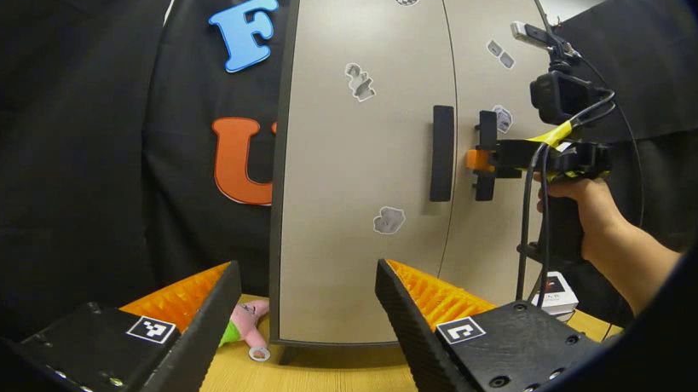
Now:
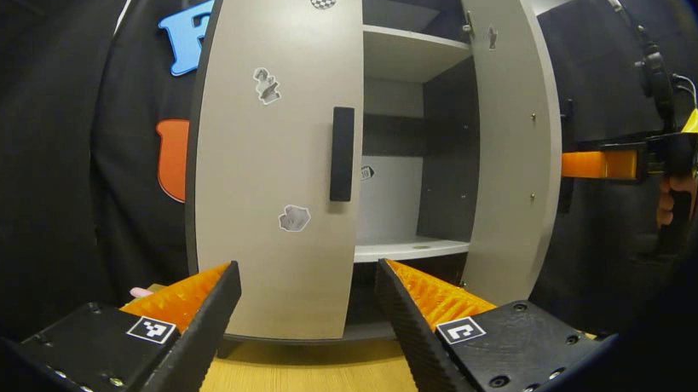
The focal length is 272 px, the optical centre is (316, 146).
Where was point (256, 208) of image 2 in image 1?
[350, 211]
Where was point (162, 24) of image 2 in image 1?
[212, 20]
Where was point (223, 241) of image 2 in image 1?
[310, 244]
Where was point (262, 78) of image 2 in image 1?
[354, 74]
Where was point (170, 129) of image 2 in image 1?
[228, 127]
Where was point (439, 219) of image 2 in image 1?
hidden
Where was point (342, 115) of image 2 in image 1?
[441, 114]
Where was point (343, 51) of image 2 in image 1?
[433, 48]
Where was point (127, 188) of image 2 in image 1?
[180, 188]
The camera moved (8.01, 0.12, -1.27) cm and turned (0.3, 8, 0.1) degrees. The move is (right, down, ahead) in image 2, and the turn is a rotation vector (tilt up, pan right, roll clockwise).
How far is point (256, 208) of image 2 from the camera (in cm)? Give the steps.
Match in image 1: (350, 211)
Lens distortion: too large to triangulate
Estimated depth ≈ 36.5 cm
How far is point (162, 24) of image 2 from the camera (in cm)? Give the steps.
Match in image 1: (212, 20)
Lens distortion: too large to triangulate
Estimated depth ≈ 78.3 cm
